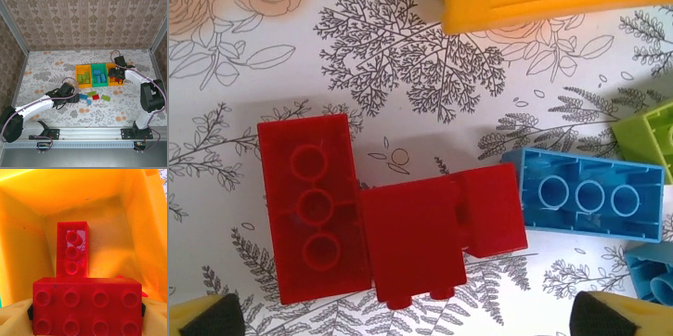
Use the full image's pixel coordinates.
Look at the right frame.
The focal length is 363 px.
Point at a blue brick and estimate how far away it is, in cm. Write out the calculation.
Pixel: (590, 200)
Opposite edges: (577, 233), (586, 157)
Size in pixels = sqrt((586 - 577)^2 + (233 - 157)^2) = 77 px
True size: about 3.1 cm
Distance from the camera = focal length * true size / size in pixels = 363 * 3.1 / 77 = 14.6 cm
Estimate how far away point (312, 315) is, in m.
0.147
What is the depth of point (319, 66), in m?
0.153
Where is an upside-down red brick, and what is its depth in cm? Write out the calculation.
Pixel: (313, 205)
Opposite edges: (302, 118), (327, 296)
Size in pixels = sqrt((327 - 302)^2 + (296 - 118)^2) = 180 px
True size: about 6.3 cm
Distance from the camera = focal length * true size / size in pixels = 363 * 6.3 / 180 = 12.7 cm
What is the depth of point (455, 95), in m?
0.161
